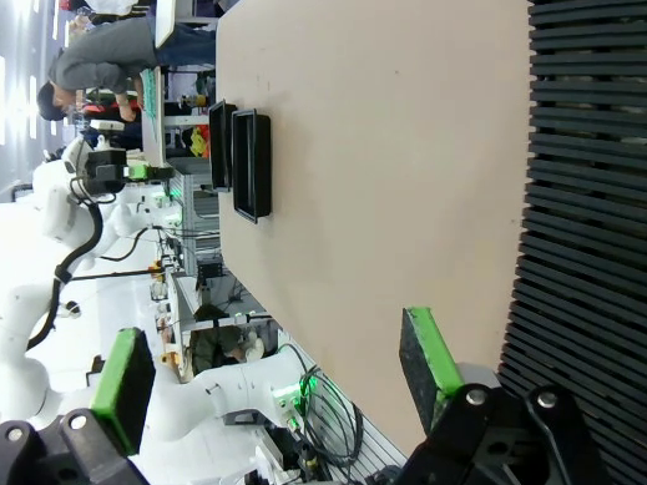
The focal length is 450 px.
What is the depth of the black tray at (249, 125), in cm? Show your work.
True size ≈ 19.0 cm
Edges: (251, 110), (251, 220)
Size in the image = 220 − 110 = 110 px
Depth = focal length × true size ÷ size in the image = 450 × 19.0 ÷ 110 = 77.7 cm
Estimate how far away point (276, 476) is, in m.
1.109
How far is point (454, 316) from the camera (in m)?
0.360
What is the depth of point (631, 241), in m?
0.191
